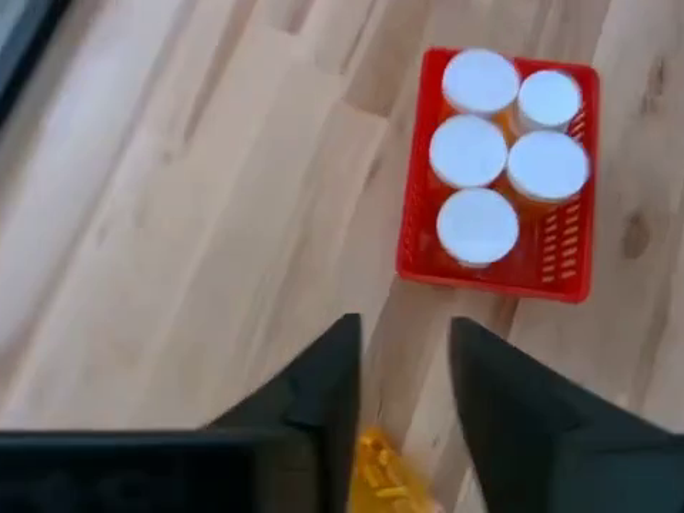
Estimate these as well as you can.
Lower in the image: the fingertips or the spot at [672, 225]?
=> the fingertips
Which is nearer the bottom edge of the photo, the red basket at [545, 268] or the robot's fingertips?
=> the robot's fingertips
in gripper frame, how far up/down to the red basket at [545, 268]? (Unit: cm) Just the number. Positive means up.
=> -6
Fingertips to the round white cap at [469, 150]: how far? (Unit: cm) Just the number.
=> 19
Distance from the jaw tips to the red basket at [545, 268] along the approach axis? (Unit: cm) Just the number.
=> 19
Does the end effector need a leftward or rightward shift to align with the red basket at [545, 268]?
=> right
